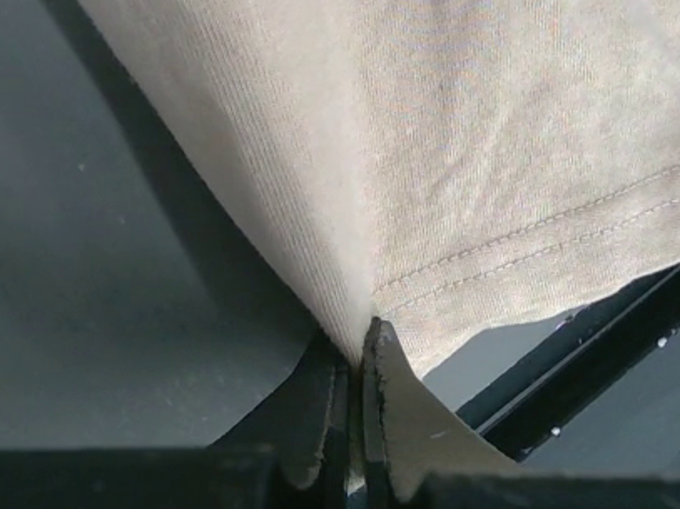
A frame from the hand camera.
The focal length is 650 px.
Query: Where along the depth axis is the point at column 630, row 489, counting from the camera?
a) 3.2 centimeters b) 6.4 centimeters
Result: a
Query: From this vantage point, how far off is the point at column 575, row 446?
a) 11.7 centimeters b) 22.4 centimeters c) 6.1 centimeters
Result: b
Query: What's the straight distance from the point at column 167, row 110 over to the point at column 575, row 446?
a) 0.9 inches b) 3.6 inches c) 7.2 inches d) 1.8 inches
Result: c
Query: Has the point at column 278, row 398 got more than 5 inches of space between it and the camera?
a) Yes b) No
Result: b
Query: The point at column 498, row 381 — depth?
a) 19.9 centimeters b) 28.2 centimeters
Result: a
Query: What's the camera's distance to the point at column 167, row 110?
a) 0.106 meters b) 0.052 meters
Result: a
